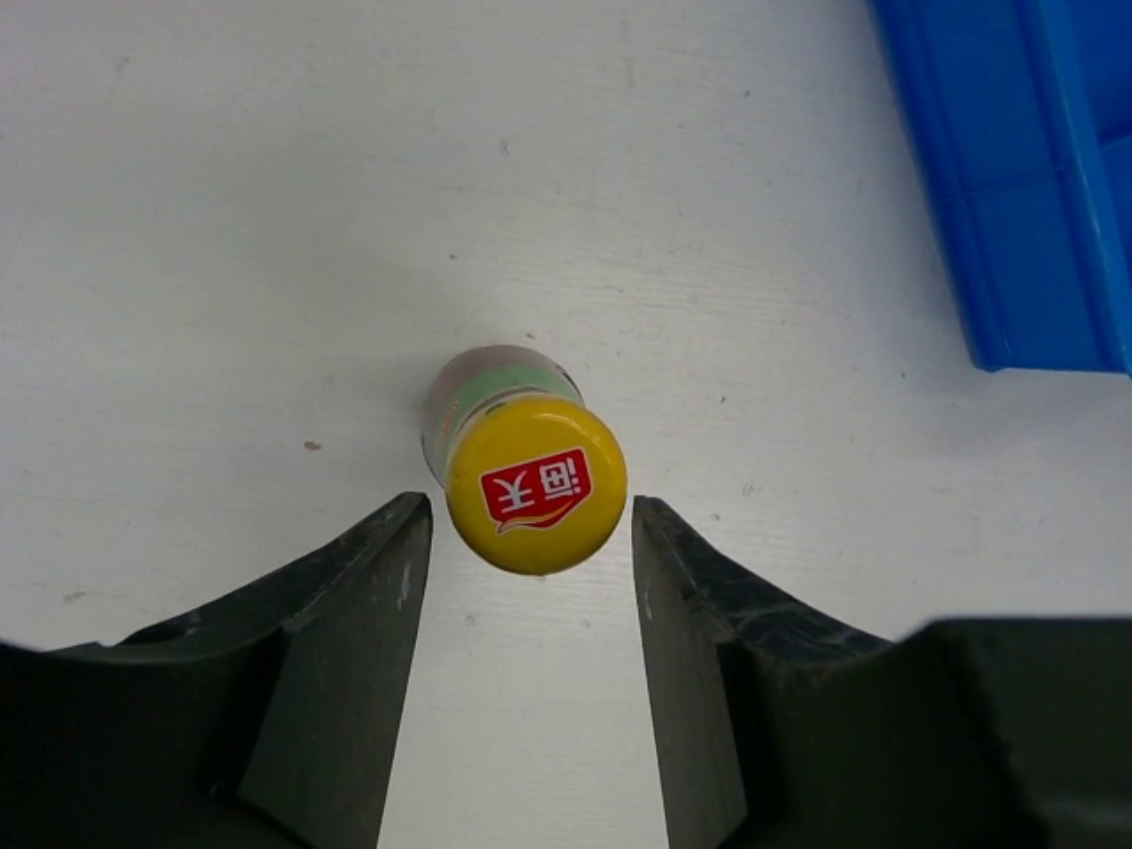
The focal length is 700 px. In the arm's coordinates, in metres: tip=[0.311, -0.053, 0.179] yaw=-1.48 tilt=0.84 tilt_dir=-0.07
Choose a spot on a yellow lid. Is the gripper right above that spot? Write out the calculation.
Yellow lid: at (536, 490)
Going straight down, the gripper lands at: (527, 509)
Offset right in the picture: about -0.002 m
Offset up in the picture: about 0.008 m
Picture right, in the arm's axes = (cos(yaw), sin(yaw)) = (cos(-1.48), sin(-1.48)) = (0.091, -0.996)
Picture up, in the arm's axes = (-sin(yaw), cos(yaw)) = (0.996, 0.091)
Move = offset right * picture right + offset up * picture up = -0.002 * (0.091, -0.996) + 0.008 * (0.996, 0.091) = (0.008, 0.003) m
Goal = tip + move = (0.311, -0.053) + (0.008, 0.003) = (0.319, -0.050) m
Distance to move = sqrt(0.008^2 + 0.003^2) = 0.009 m
Lined up (within 0.02 m)? 0.009 < 0.02, so yes
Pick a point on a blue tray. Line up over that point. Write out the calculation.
Blue tray: at (1016, 87)
Going straight down, the gripper lands at: (527, 509)
Offset right in the picture: about 0.197 m
Offset up in the picture: about 0.140 m
Picture right, in the arm's axes = (cos(yaw), sin(yaw)) = (cos(-1.48), sin(-1.48)) = (0.091, -0.996)
Picture up, in the arm's axes = (-sin(yaw), cos(yaw)) = (0.996, 0.091)
Move = offset right * picture right + offset up * picture up = 0.197 * (0.091, -0.996) + 0.140 * (0.996, 0.091) = (0.157, -0.183) m
Goal = tip + move = (0.311, -0.053) + (0.157, -0.183) = (0.468, -0.236) m
Distance to move = sqrt(0.157^2 + (-0.183)^2) = 0.241 m
Lined up before the move (within 0.02 m)? 0.241 >= 0.02, so no
